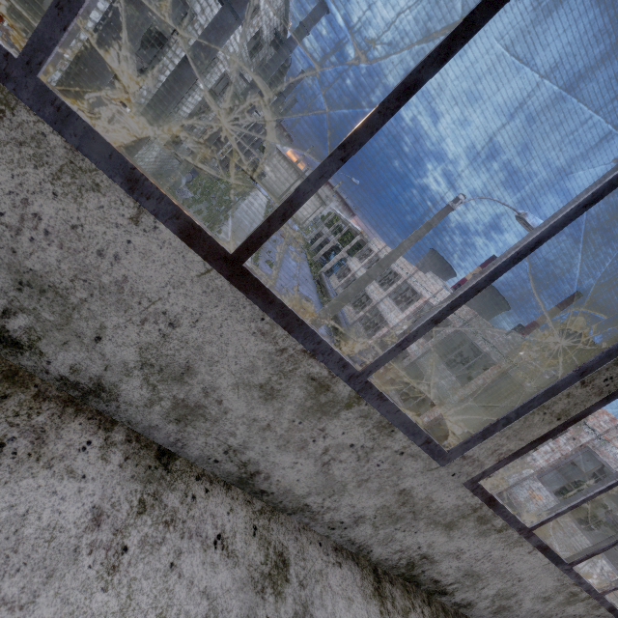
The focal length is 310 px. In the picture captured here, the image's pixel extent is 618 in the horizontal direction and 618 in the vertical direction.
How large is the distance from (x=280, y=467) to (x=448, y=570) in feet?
5.21

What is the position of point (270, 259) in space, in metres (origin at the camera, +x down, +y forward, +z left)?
(-4.39, 27.27, 3.37)

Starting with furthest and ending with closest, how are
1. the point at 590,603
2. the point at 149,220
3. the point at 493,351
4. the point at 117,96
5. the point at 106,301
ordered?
the point at 493,351 → the point at 117,96 → the point at 590,603 → the point at 106,301 → the point at 149,220

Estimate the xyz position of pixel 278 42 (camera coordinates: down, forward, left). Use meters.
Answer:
(-15.07, 17.50, 1.72)

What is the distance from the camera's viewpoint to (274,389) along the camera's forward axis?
131 centimetres

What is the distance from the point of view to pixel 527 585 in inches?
91.0

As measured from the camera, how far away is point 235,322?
1.16m

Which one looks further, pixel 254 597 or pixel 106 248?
pixel 254 597

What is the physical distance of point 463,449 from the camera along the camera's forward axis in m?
1.59

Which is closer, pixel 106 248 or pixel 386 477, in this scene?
pixel 106 248

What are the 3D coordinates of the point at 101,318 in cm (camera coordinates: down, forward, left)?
(3, 111, 74)

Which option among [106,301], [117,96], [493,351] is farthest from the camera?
[493,351]

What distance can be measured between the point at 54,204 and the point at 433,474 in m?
2.01

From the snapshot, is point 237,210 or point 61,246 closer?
point 61,246

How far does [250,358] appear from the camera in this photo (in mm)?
1237

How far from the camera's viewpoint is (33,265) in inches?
39.7

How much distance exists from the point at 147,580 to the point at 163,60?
43.7 feet

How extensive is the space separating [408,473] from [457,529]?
677 millimetres

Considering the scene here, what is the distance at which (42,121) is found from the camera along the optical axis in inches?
33.4

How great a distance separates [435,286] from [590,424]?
1400 centimetres

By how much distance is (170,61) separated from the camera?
10352 mm

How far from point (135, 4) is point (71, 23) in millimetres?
7134

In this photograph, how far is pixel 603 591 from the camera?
2512mm
